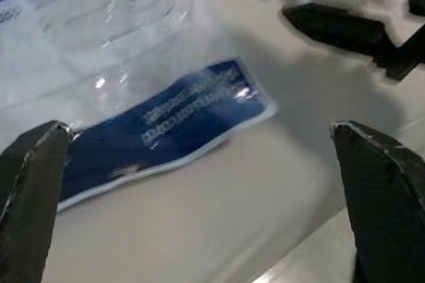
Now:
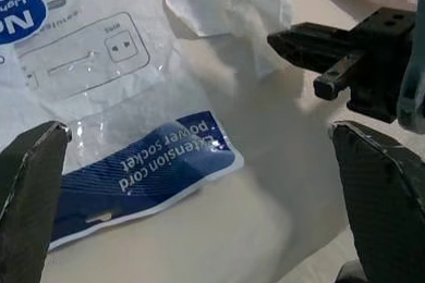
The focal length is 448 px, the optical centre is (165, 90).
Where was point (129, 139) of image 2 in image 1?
[151, 91]
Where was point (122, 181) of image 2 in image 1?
[144, 135]
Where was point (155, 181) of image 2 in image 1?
[180, 133]
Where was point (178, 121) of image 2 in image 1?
[203, 70]
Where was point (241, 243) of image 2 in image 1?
[272, 196]
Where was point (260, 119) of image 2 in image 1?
[291, 68]
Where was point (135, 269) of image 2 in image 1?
[163, 223]
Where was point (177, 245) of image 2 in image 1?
[205, 199]
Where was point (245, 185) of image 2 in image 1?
[276, 137]
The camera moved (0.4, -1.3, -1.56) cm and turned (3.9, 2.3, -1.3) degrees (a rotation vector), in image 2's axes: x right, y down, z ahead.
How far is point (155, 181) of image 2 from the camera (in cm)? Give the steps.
Match in image 1: (180, 133)
Lens distortion: small
Corrected for the turn = (180, 133) rotated by (-3.9, -2.3, 1.3) degrees = (161, 164)
Disparity in y = 164 − 181 = -17 px
Pixels from centre = 164 − 90 = 74 px
Depth = (focal length × move down − pixels from centre × move ahead) ÷ disparity = (448 × (-1.3) − 74 × (-1.56)) ÷ (-17) = (-582.4 − (-115.44)) ÷ (-17) = -466.96 ÷ (-17) = 27.5 cm
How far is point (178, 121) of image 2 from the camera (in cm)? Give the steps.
Match in image 1: (203, 70)
Lens distortion: small
Corrected for the turn = (203, 70) rotated by (-3.9, -2.3, 1.3) degrees = (185, 101)
Disparity in y = 101 − 121 = -20 px
Pixels from centre = 101 − 90 = 11 px
Depth = (focal length × move down − pixels from centre × move ahead) ÷ disparity = (448 × (-1.3) − 11 × (-1.56)) ÷ (-20) = (-582.4 − (-17.16)) ÷ (-20) = -565.24 ÷ (-20) = 28.3 cm
